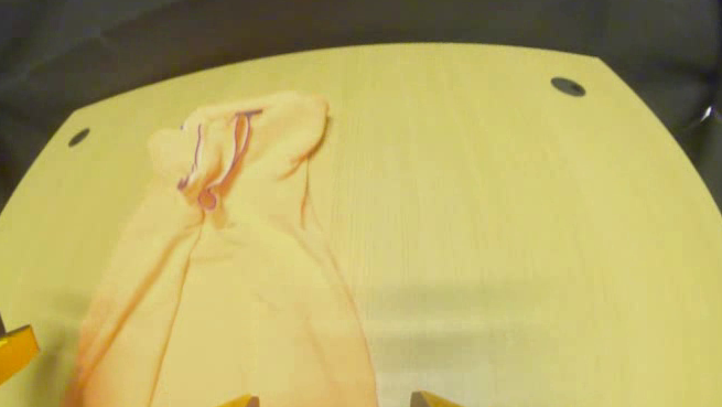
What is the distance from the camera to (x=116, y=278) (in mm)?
263

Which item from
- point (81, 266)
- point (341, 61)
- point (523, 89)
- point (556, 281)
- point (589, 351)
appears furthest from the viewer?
point (341, 61)

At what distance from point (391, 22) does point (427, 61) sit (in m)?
0.108

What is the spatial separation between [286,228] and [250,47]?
18.29 inches

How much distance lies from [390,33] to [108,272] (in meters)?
0.573

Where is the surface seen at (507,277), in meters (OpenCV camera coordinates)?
(0.112, 0.060, 0.246)

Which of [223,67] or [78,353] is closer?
[78,353]

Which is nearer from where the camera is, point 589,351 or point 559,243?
point 589,351

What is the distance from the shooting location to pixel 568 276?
0.238m

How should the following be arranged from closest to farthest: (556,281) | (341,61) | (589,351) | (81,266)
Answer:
(589,351) → (556,281) → (81,266) → (341,61)

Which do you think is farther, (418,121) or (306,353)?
(418,121)

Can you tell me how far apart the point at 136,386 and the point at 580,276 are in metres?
0.362

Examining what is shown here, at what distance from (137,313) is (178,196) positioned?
5.77 inches

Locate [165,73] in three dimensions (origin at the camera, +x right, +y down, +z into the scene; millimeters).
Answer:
(-380, -314, 592)

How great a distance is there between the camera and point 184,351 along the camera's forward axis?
0.718 feet

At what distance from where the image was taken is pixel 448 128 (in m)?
0.380

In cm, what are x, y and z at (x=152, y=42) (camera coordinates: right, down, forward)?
(-38.3, -37.2, 52.9)

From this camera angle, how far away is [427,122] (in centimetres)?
39.2

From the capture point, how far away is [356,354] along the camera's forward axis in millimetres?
214

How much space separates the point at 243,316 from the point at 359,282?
0.093 meters

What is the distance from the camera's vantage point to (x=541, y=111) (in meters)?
0.392

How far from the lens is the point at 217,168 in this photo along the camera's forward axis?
0.337 metres

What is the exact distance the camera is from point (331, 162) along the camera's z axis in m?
0.359
